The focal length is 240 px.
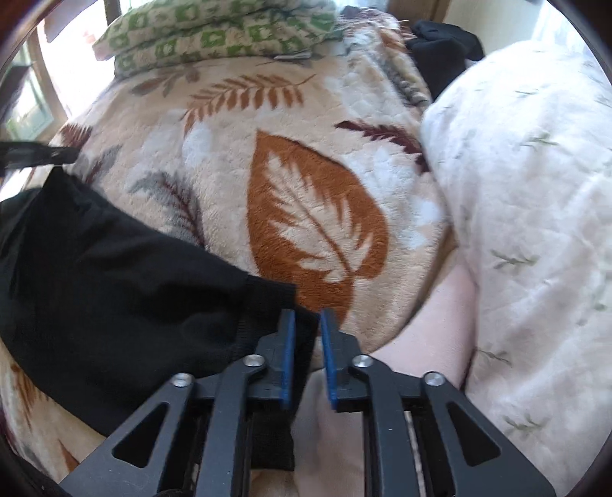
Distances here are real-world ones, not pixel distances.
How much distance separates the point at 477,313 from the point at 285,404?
120mm

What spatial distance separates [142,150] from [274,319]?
22.1 centimetres

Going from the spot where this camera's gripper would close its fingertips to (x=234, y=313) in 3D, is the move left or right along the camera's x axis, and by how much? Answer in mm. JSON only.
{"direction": "left", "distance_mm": 38}

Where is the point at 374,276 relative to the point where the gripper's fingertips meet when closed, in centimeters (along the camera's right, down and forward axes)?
(4.8, -2.1, 2.8)

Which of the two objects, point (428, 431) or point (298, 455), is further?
point (298, 455)

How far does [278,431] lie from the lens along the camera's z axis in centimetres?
9.1

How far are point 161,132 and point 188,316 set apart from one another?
0.206 m

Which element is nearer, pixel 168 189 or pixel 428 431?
pixel 428 431

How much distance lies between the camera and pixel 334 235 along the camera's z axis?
0.165 m

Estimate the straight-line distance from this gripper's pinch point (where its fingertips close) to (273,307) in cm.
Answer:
2.3

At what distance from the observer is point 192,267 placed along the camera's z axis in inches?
4.80

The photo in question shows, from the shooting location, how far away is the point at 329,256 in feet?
0.522

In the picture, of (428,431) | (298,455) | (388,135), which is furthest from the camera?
(388,135)

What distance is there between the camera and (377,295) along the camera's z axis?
0.504 ft

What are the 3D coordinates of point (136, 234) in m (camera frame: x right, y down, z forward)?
(-0.119, -0.014, 0.136)

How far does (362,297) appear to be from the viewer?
15.2cm

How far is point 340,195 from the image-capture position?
17.7 centimetres

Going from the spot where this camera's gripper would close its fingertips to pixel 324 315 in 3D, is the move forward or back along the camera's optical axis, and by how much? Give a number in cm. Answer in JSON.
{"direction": "back", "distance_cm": 2.0}

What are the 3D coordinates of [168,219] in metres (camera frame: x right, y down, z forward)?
(-0.103, -0.027, 0.158)

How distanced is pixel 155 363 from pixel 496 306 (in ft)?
0.601

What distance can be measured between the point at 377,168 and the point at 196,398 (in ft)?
0.674

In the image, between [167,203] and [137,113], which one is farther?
[137,113]

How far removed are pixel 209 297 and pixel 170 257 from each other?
3.7cm

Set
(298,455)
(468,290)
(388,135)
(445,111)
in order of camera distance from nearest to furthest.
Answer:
(298,455) < (468,290) < (445,111) < (388,135)

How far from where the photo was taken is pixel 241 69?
0.863 feet

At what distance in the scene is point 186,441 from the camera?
0.150ft

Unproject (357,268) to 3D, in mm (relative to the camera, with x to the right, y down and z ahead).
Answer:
(37, 10, 158)
